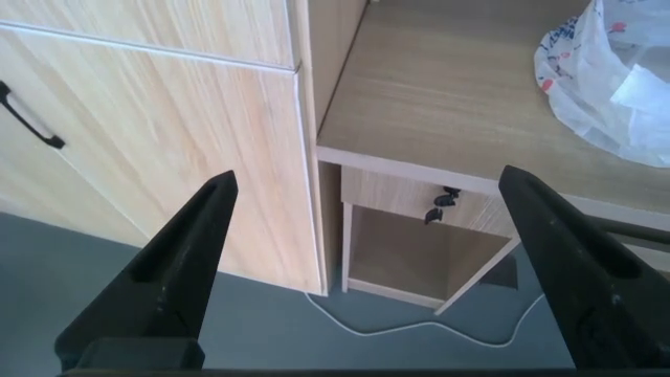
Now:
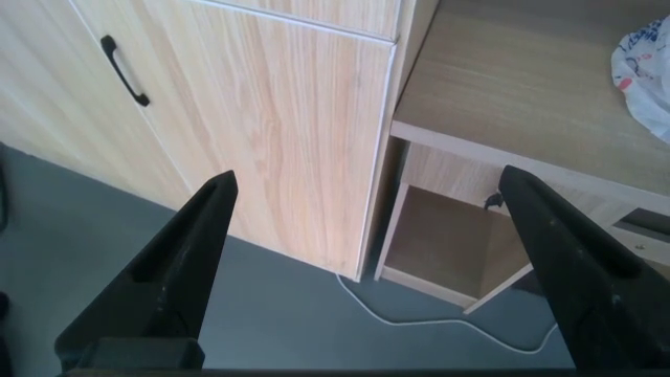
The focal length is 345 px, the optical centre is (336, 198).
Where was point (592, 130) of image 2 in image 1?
[519, 135]
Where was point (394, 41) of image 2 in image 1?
[294, 69]
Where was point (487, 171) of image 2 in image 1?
[422, 187]
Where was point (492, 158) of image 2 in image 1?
[422, 175]
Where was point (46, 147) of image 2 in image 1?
out of view
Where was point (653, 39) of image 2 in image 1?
[571, 36]
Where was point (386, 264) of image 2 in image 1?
[351, 277]
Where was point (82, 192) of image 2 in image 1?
[26, 233]
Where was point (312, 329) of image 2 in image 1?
[283, 351]
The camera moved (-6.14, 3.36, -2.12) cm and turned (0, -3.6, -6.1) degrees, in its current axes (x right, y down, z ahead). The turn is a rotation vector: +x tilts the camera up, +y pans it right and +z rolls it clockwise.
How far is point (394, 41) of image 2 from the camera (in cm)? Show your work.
Match in image 1: (294, 69)
Lens distortion: small
Without the rotation = (294, 69) rotated by (0, 3.6, 6.1) degrees = (330, 67)
Disparity in x = 330 - 394 = -64 px
Pixels from centre = 330 - 336 = -6 px
Depth = (focal length * move right - pixels from centre * move ahead) / disparity = (345 * (-6.14) - (-6) * (-2.12)) / (-64) = (-2118.3 - 12.72) / (-64) = -2131.02 / (-64) = 33.3 cm
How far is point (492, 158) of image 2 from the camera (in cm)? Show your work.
Match in image 1: (422, 175)
Lens distortion: small
Without the rotation = (422, 175) rotated by (0, 3.6, 6.1) degrees = (447, 185)
Disparity in x = 447 - 492 = -45 px
Pixels from centre = 447 - 336 = 111 px
Depth = (focal length * move right - pixels from centre * move ahead) / disparity = (345 * (-6.14) - 111 * (-2.12)) / (-45) = (-2118.3 - (-235.32)) / (-45) = -1882.98 / (-45) = 41.8 cm
